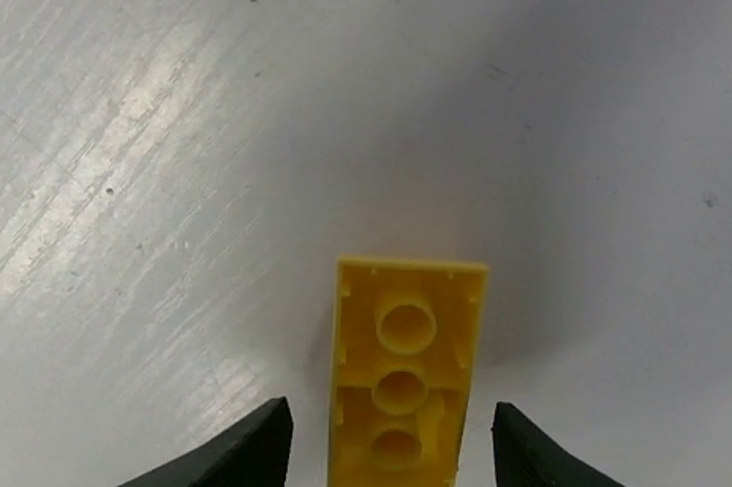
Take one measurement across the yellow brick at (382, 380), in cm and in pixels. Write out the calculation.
Physical span ≈ 3.0 cm
Endpoints: (333, 378), (470, 386)
Span in the image = √((470 - 333)² + (386 - 378)²) = 137 px
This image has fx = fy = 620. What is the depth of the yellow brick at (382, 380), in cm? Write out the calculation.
Depth = focal length · physical span / span in the image = 620 · 3.0 / 137 = 13.6 cm
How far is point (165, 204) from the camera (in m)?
0.138
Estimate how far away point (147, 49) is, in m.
0.124
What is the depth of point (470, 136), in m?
0.137
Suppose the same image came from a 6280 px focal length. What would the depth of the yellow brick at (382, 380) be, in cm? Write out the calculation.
Depth = focal length · physical span / span in the image = 6280 · 3.0 / 137 = 137.5 cm
